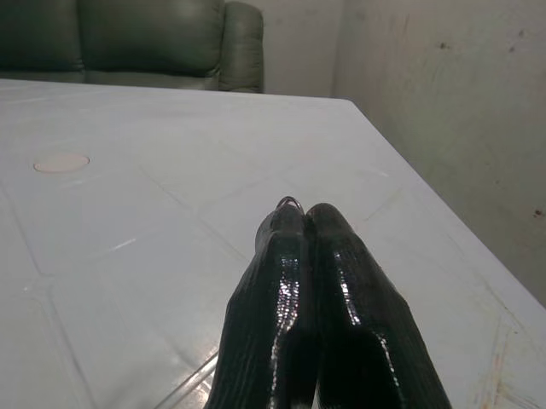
Q1. Depth to the surface at (105,327), please.
A1. 186 millimeters

Q2. Which is the closer of the two, the surface at (238,227) or the surface at (178,281)?
A2. the surface at (178,281)

Q3. what's the gap in depth from the surface at (144,268) to the surface at (354,175)
A3. 167 millimeters

Q4. Can you tell me whether the surface at (415,85) or the surface at (146,198) is closer to the camera?
A4. the surface at (146,198)

Q5. Tell me how far it is between the surface at (105,327) and the surface at (415,85).
A5. 883 millimeters

Q6. If you measured straight from the surface at (144,268) to the surface at (238,227) with a ruler, what would you get?
A6. 80 millimeters

